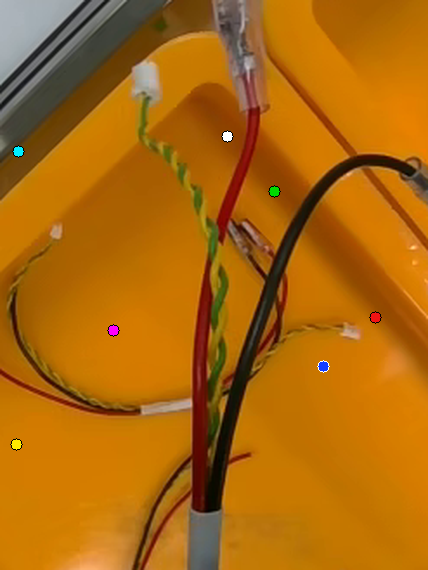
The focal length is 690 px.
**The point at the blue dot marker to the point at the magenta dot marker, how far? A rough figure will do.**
4 inches

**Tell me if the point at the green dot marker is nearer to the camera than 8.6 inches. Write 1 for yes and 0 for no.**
0

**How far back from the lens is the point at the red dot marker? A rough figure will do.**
12 inches

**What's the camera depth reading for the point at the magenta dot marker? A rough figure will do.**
12 inches

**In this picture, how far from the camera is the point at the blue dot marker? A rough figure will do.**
12 inches

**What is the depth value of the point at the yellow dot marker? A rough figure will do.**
12 inches

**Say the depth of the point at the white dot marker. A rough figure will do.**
11 inches

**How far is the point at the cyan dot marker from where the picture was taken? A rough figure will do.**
11 inches

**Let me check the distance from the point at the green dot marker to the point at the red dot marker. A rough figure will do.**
3 inches

